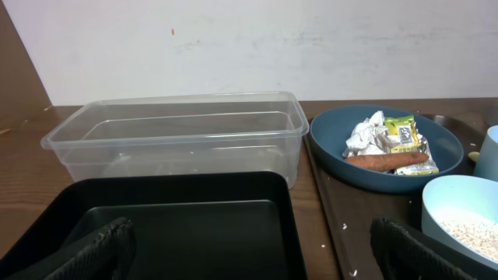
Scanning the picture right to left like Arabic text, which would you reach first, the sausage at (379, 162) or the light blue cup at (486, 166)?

The light blue cup

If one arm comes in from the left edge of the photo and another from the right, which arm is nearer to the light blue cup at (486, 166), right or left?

Right

